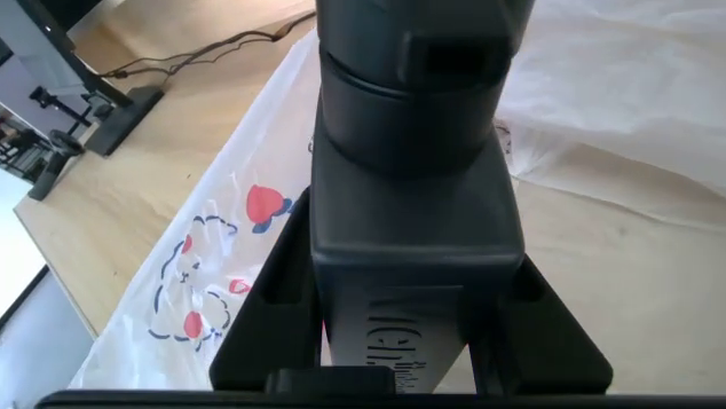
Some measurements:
**Is the gap between the camera and the point at x=699, y=235 smaller than 10 centimeters?
A. Yes
B. No**
B. No

**how far is it the point at x=142, y=178 to the point at x=203, y=157
A. 14.4 centimeters
B. 8.1 centimeters**
A. 14.4 centimeters

**Determine the distance from the point at x=444, y=207 to the point at x=394, y=233. I need it in centimetres.**
1.0 centimeters

**Out of the point at x=552, y=207 and the point at x=444, y=207, which is closer in?
A. the point at x=552, y=207
B. the point at x=444, y=207**
B. the point at x=444, y=207

**Is it the point at x=394, y=233 or the point at x=203, y=157 that's farther from the camera?
A. the point at x=394, y=233
B. the point at x=203, y=157**
B. the point at x=203, y=157

**Please give distance of the point at x=552, y=207 from the point at x=584, y=352.
A. 48.0 centimeters
B. 13.7 centimeters
C. 25.7 centimeters**
B. 13.7 centimeters

**I want to know how far the point at x=584, y=352 is from the camera.
A. 41.6 centimeters
B. 12.6 centimeters
C. 22.9 centimeters
D. 7.0 centimeters**
D. 7.0 centimeters

**please estimate depth for the point at x=142, y=178
A. 55.4 centimeters
B. 104.3 centimeters**
A. 55.4 centimeters

